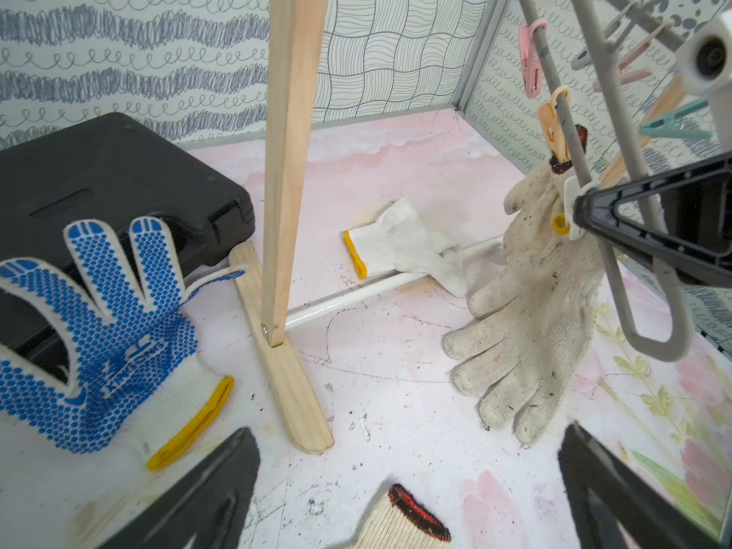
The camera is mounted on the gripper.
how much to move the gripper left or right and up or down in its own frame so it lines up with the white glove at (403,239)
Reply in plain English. The alignment correction needed for the white glove at (403,239) in the gripper's own frame is 0.7 cm to the left and 5.7 cm down.
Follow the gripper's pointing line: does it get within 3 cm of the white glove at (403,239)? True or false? false
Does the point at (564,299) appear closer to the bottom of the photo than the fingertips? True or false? False.
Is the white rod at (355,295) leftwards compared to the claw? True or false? true
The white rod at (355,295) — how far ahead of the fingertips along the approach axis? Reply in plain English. Moving straight along its axis, the tool tip reaches the level of the white rod at (355,295) after 22.5 cm.
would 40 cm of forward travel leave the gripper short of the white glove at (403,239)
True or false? false
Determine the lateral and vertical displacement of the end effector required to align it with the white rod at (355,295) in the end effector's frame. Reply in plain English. The alignment correction needed for the white rod at (355,295) in the end effector's frame is 5.8 cm to the left and 8.8 cm down.
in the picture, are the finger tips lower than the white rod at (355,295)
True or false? True.
